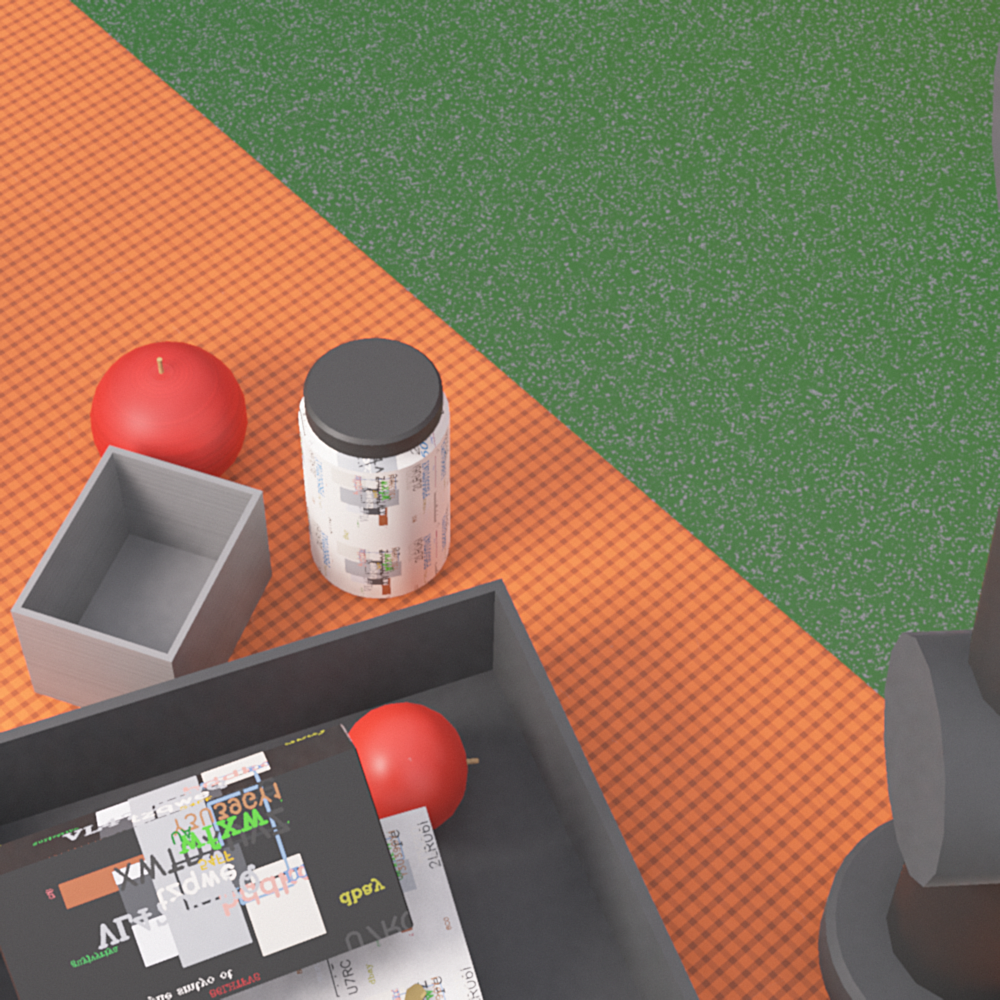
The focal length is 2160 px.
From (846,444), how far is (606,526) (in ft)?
3.888

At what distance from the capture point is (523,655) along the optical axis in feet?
3.418

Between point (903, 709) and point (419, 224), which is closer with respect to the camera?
point (903, 709)

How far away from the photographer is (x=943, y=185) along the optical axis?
255.7 centimetres

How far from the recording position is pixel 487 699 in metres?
1.108

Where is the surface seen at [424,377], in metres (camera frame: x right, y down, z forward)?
(-0.037, -0.060, 1.065)

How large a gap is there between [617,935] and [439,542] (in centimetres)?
23.1

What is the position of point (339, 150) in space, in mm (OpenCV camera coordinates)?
(-191, -416, 2576)

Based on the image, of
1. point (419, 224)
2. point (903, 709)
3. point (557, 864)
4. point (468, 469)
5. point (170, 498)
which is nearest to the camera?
point (903, 709)

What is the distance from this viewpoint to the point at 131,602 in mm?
1140

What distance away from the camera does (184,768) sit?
1.080 meters

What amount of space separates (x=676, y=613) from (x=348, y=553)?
17.7 cm

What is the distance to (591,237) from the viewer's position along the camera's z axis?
2.497 metres

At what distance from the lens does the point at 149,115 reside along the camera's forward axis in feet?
4.482

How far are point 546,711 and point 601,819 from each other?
0.067m

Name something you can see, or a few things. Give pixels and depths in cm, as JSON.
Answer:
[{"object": "bin", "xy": [143, 580], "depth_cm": 114.8}]

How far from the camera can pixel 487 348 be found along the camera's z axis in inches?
94.19

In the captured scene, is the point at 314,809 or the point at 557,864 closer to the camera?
the point at 314,809
